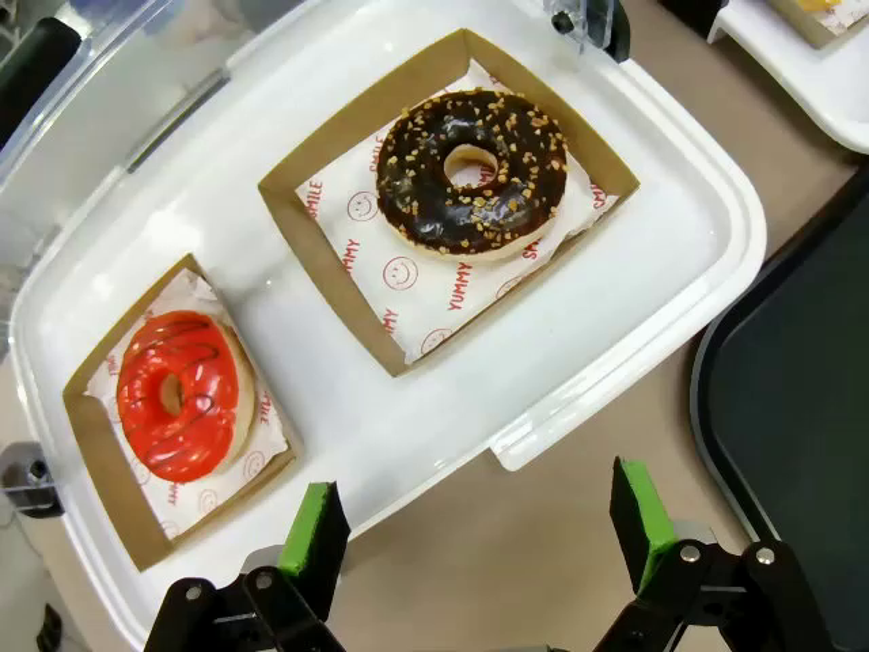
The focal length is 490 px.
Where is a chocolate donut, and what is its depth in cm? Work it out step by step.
Location: (493, 128)
Endpoints: (378, 174), (565, 174)
Apparent span = 565 - 378 = 187 px
True span ≈ 8.8 cm
Distance = focal length * true span / apparent span = 490 * 8.8 / 187 = 23.1 cm
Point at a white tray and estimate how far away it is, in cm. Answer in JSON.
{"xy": [553, 353], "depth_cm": 22.8}
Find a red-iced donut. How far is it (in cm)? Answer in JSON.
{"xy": [185, 381], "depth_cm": 23.0}
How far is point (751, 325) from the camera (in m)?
0.213
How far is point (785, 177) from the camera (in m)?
0.218
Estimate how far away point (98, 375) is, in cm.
26.9
